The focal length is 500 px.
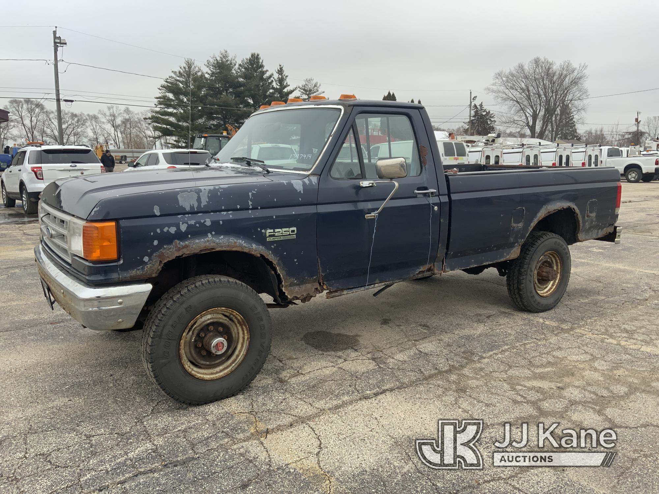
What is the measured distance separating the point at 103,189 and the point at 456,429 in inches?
104

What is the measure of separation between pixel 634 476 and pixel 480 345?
72.5 inches

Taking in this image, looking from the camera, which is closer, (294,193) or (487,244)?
(294,193)

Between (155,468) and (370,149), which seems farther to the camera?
(370,149)

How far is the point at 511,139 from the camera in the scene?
42.5m

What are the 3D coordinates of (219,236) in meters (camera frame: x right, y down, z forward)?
(-0.71, -0.06, 3.24)

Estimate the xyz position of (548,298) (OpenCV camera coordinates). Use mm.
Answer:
(2345, 549, 5395)

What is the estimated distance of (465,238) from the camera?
15.0 ft

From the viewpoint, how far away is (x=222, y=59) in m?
51.3

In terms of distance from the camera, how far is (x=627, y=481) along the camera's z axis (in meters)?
2.62

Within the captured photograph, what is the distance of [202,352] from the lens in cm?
332

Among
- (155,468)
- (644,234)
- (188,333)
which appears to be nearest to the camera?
(155,468)

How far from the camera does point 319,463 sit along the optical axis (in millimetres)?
2748

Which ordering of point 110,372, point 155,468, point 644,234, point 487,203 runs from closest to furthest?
1. point 155,468
2. point 110,372
3. point 487,203
4. point 644,234

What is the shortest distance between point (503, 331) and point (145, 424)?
331 centimetres

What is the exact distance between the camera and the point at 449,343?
4512 millimetres

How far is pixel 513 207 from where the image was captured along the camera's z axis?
16.0 feet

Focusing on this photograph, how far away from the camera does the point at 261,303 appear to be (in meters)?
3.52

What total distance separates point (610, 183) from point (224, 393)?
16.2 ft

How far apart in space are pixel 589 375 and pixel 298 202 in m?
2.58

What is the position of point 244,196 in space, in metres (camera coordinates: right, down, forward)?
(-0.57, -0.33, 3.35)

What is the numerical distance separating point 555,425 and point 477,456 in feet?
2.14

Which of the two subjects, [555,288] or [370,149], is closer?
[370,149]
